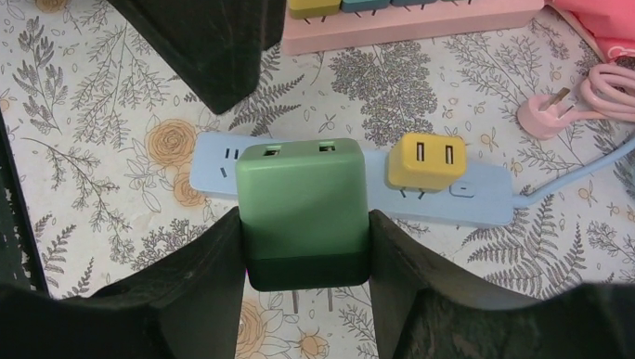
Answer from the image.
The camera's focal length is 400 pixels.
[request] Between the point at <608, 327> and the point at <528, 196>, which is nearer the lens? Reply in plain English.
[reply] Of the point at <528, 196> and the point at <608, 327>, the lower depth value goes to the point at <608, 327>.
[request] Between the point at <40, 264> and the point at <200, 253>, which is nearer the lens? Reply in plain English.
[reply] Of the point at <200, 253> and the point at <40, 264>, the lower depth value goes to the point at <200, 253>.
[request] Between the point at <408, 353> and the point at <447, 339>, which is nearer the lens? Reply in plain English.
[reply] Of the point at <447, 339> and the point at <408, 353>, the lower depth value goes to the point at <447, 339>.
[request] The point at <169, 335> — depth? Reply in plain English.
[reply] The point at <169, 335> sits 6.4cm from the camera.
